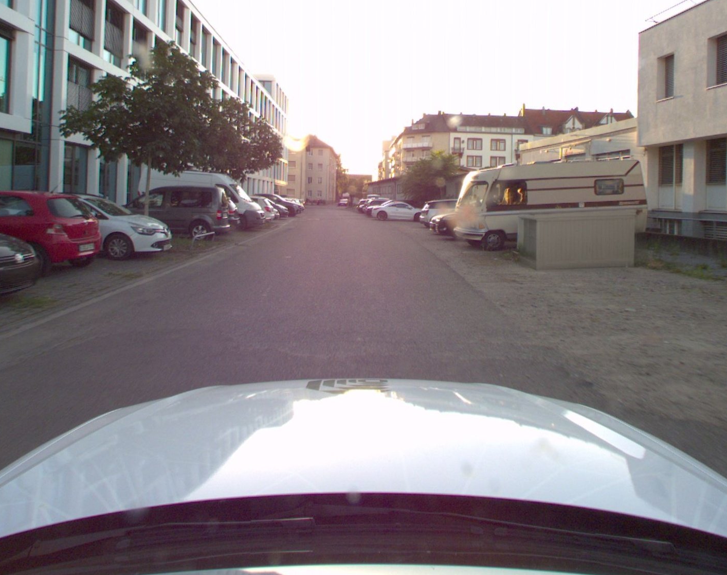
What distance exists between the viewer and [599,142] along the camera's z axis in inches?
945

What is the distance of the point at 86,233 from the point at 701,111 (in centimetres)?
1976

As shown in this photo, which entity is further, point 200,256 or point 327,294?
point 200,256

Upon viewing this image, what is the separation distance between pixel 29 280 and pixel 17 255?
43 centimetres

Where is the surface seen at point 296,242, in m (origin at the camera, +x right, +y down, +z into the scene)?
(-2.33, -1.54, 16.98)

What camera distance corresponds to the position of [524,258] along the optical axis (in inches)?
510

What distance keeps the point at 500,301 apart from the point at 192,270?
251 inches

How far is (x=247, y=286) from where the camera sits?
8866 mm

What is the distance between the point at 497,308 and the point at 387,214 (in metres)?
28.1

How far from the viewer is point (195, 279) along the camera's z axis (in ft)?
31.0

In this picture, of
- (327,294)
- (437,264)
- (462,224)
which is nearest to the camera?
(327,294)

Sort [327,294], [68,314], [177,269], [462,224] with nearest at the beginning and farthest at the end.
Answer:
[68,314] < [327,294] < [177,269] < [462,224]

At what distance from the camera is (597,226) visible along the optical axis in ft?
40.9

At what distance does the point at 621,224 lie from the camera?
12.5m

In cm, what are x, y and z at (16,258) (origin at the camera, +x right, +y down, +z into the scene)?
(-474, -38, 663)

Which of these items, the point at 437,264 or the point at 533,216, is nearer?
the point at 437,264

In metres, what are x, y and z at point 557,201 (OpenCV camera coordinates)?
(5.56, -2.49, 14.45)

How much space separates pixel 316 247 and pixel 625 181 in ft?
30.9

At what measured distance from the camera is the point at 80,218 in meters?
9.09

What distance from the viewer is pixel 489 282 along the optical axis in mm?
9514

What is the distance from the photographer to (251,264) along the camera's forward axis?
1157 centimetres

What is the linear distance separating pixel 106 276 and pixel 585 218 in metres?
12.9

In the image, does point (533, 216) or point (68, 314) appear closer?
point (68, 314)
